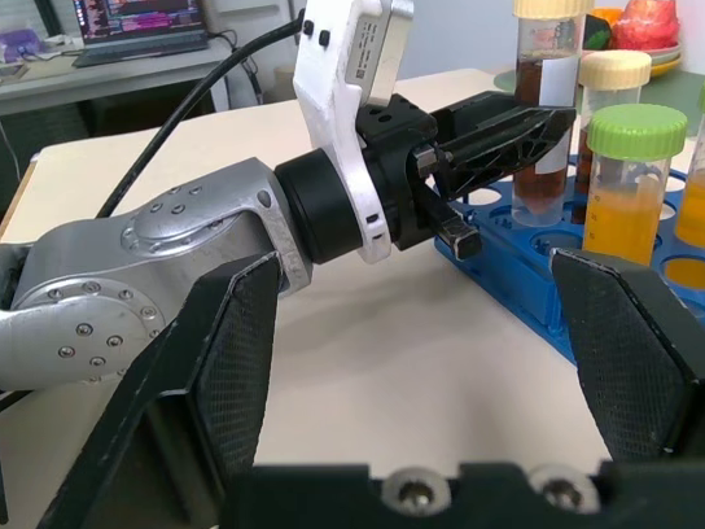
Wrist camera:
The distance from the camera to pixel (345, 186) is 20.6 centimetres.
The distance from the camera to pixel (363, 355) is 26.9 centimetres.
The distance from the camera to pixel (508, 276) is 27.3 centimetres.
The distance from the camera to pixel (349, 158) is 20.2 centimetres.
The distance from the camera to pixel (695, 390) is 6.0 centimetres.
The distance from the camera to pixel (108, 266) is 18.5 centimetres.
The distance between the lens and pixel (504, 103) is 24.9 centimetres.
